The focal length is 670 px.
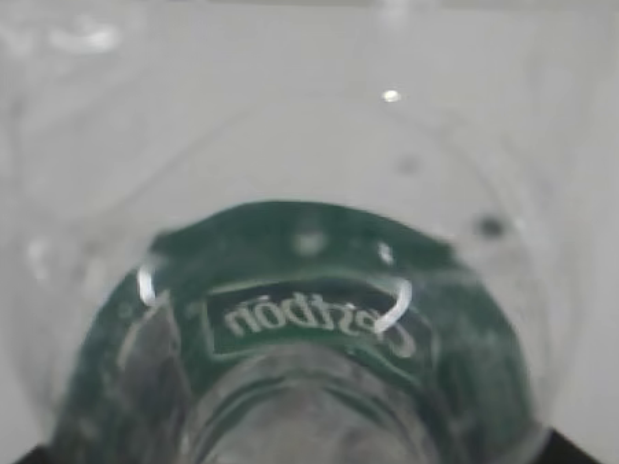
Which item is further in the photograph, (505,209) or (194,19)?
(194,19)

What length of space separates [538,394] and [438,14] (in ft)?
0.807

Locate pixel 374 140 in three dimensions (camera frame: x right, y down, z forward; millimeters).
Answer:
(27, -38, 277)

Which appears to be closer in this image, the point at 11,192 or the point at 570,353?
the point at 570,353

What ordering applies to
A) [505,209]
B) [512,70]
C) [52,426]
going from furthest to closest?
[512,70], [505,209], [52,426]

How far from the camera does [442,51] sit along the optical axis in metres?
0.330

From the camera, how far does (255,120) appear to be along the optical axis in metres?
0.297

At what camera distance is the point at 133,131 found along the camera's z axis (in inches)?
11.56

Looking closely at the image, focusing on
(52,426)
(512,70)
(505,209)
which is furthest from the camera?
(512,70)

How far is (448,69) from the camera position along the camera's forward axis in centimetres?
31.6

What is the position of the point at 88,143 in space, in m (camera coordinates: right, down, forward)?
(-0.094, -0.038, 0.287)

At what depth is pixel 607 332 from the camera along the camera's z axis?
0.612 ft

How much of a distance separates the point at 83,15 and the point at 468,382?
346mm

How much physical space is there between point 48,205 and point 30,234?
0.059ft

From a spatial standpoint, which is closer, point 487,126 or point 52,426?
point 52,426

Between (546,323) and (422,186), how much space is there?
0.078 m

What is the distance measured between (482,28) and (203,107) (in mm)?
149

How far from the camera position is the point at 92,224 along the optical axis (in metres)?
0.243

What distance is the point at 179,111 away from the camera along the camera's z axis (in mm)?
304

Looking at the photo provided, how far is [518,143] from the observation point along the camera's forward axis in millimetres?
266

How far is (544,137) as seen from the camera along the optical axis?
0.266 metres

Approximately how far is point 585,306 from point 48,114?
0.237 meters

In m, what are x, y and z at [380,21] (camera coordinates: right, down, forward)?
(0.038, -0.112, 0.359)
